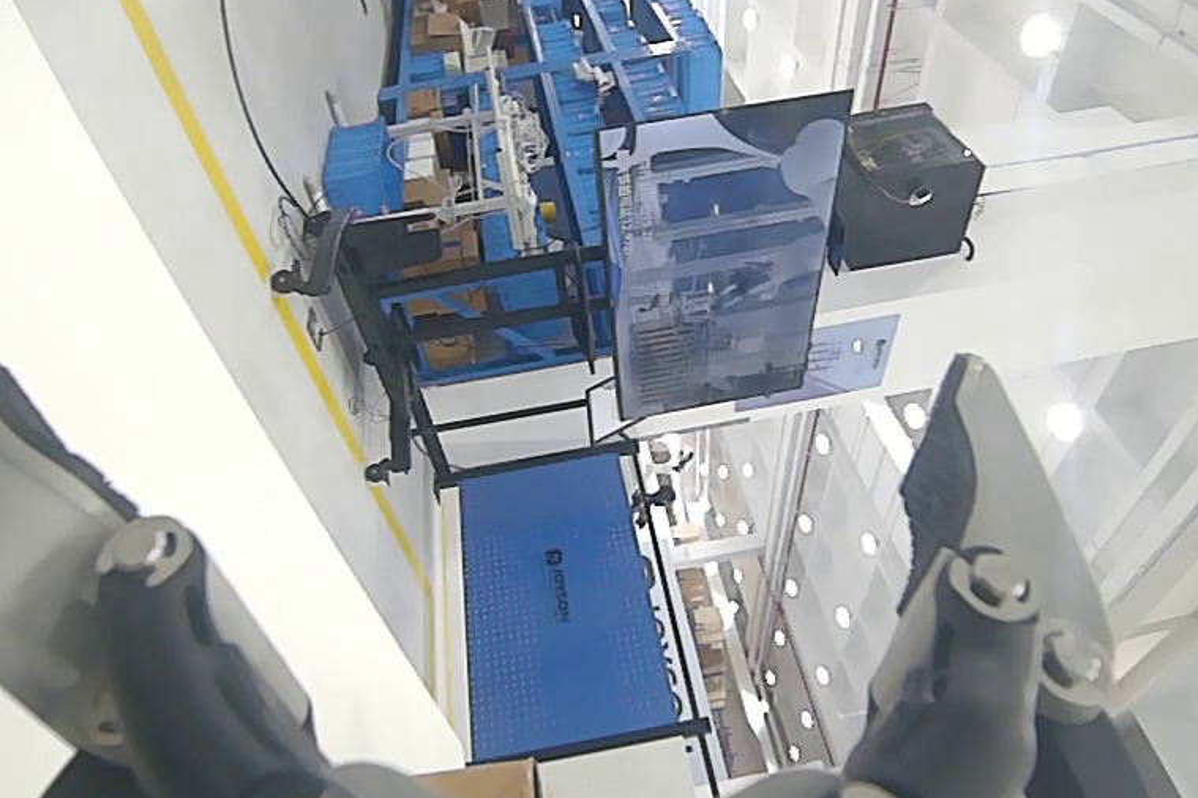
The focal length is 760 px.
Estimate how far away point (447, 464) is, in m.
4.182
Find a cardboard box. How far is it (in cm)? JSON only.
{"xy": [494, 789], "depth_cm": 38.1}
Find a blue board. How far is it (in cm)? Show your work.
Location: (557, 609)
Edges: (526, 469), (576, 744)
Size in pixels = sqrt((576 - 526)**2 + (744 - 469)**2) = 280 px
True size ~ 145.5 cm
Depth = focal length * true size / size in pixels = 760 * 145.5 / 280 = 394.9 cm
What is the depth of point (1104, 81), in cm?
424.6
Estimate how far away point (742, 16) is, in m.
5.975
